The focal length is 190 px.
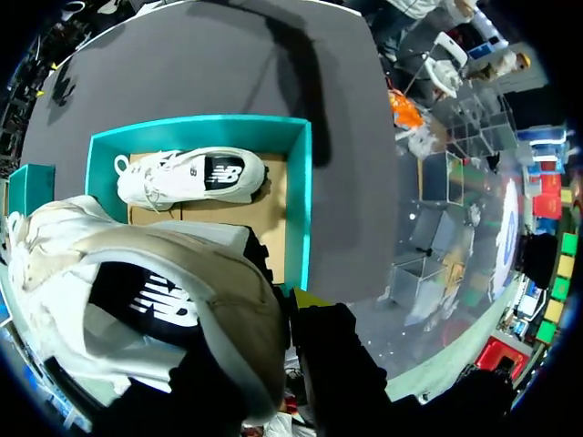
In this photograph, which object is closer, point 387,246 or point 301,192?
point 301,192

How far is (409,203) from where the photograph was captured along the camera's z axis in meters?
1.366

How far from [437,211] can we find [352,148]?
1.678 meters

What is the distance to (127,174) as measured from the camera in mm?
259

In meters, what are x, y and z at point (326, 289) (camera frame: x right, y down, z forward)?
(0.096, 0.164, 0.416)

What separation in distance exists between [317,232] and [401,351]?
2.327 metres

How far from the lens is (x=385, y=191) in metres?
0.422

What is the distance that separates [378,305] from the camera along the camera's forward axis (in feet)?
4.563

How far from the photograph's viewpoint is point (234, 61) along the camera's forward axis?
33.4 cm

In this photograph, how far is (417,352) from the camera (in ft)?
5.308

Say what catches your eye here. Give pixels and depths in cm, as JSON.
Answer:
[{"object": "teal walls", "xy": [301, 209], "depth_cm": 26.7}]

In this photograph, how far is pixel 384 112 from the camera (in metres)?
0.406

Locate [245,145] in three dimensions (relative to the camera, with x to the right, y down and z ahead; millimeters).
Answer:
(-70, -130, 323)

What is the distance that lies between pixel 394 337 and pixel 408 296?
0.730 metres

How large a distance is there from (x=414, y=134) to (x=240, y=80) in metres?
1.551

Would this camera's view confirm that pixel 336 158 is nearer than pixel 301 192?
No

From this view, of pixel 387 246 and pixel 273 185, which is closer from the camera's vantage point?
pixel 273 185

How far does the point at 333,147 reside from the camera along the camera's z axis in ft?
1.281
